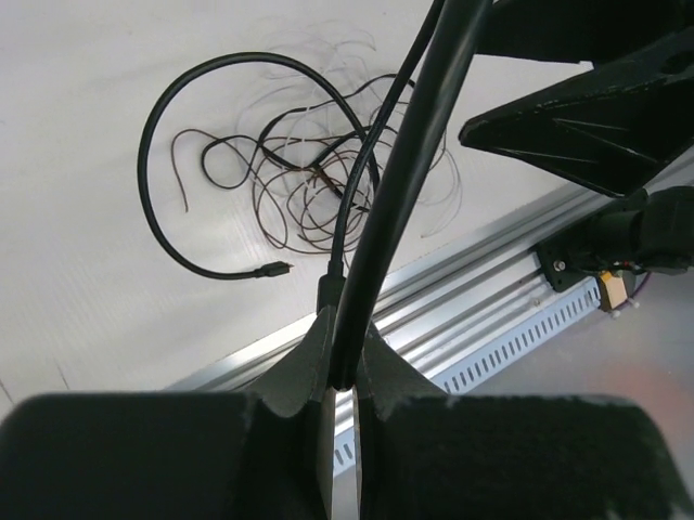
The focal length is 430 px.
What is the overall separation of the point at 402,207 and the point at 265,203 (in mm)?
351

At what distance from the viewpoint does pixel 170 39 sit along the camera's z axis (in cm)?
38.5

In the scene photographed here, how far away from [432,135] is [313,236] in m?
0.361

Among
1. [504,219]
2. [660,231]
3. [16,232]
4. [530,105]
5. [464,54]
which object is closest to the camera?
[464,54]

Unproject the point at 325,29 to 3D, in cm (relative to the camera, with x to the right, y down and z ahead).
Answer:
(-2.4, -24.3, 43.4)

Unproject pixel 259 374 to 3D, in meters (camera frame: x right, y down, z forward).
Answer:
(-0.088, 0.106, 0.418)

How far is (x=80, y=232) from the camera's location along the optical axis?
0.364 metres

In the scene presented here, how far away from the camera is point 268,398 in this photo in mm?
73

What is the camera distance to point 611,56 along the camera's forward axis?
8.79 inches

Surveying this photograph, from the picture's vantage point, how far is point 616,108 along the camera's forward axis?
16.3 cm

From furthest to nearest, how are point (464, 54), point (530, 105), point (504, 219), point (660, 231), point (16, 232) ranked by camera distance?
point (504, 219) → point (660, 231) → point (16, 232) → point (530, 105) → point (464, 54)

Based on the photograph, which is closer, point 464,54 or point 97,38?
point 464,54

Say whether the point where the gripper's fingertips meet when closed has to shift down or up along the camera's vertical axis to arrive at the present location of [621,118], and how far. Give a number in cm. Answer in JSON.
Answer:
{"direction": "up", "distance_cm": 7.6}

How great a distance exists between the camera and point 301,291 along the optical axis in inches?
16.94

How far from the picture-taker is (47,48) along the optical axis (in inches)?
13.95

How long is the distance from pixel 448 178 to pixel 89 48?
0.369 metres

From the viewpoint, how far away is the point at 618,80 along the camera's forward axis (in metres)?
0.158

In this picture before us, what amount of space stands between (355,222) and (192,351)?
0.203 meters

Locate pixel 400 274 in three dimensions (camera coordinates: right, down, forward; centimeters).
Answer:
(5.6, 0.9, 46.7)

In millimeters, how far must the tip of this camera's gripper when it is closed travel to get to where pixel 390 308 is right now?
319

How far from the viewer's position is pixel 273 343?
16.60 inches

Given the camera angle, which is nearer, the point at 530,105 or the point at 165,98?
the point at 530,105

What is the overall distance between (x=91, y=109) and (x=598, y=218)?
1.852 ft

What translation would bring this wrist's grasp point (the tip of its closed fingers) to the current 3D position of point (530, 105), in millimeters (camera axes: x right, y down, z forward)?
(77, -84, 26)

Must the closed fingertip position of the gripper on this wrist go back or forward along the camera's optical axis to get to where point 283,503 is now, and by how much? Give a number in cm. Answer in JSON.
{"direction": "back", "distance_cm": 9.5}

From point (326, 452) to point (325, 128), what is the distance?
1.298 ft

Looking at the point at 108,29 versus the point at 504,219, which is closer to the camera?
the point at 108,29
